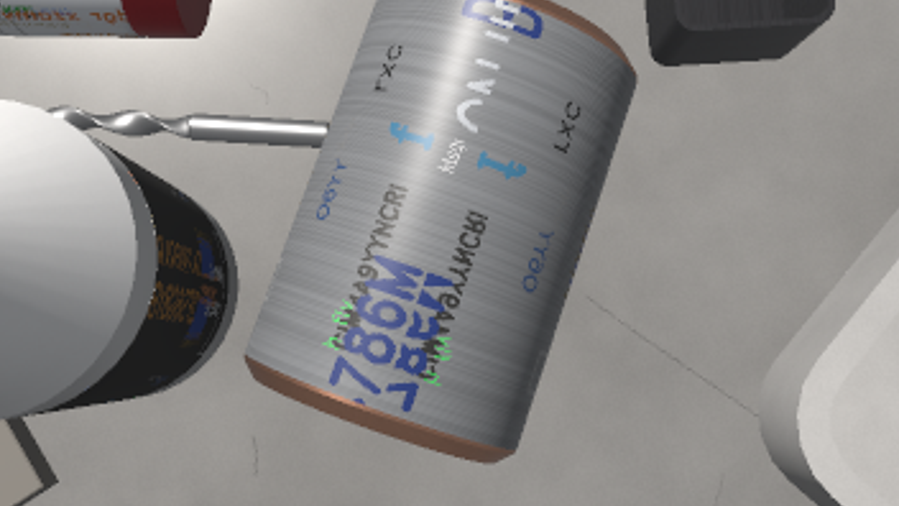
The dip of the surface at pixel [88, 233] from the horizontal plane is 58 deg.
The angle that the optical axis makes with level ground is 85 deg.
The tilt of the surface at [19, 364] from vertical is 32 deg.
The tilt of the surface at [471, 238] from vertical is 76 deg.
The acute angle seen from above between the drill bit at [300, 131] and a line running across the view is 3 deg.
